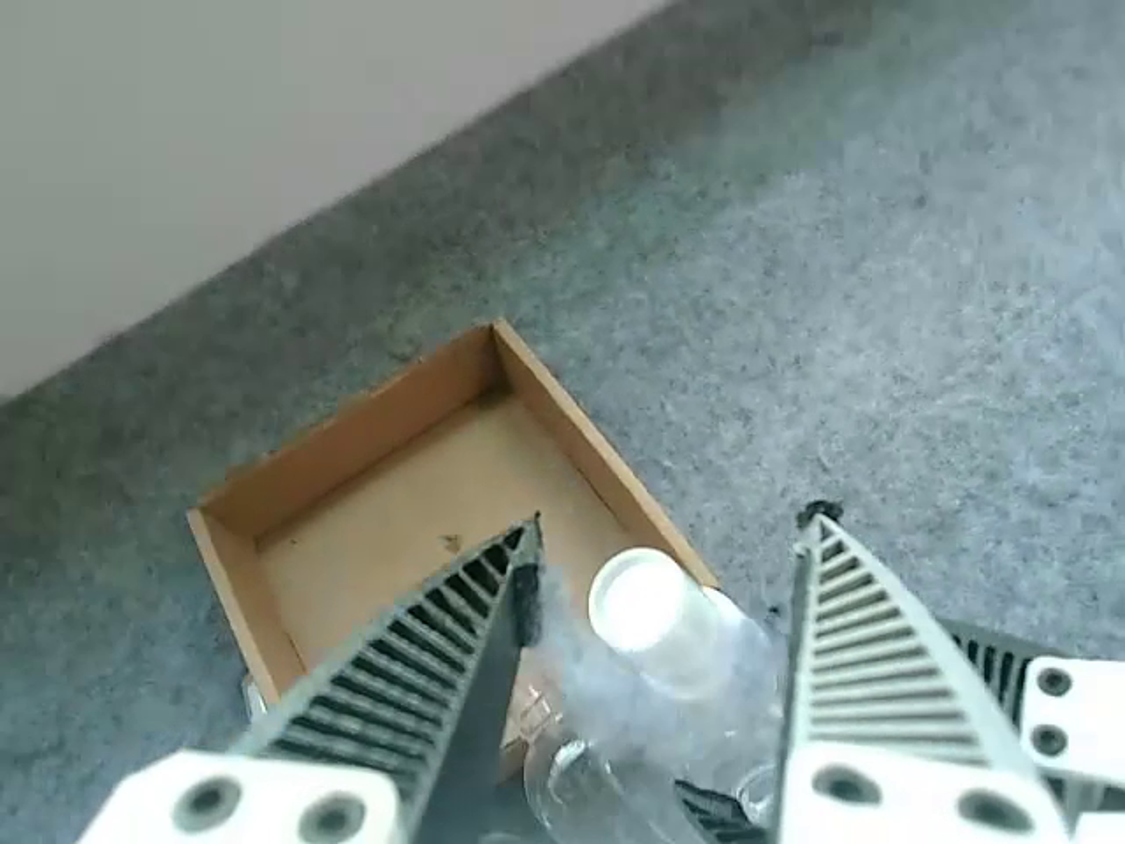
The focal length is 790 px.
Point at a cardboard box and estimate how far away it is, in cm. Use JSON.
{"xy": [475, 440], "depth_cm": 36.8}
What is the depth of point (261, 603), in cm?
32.2
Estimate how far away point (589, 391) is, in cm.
37.4
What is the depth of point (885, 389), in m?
0.352
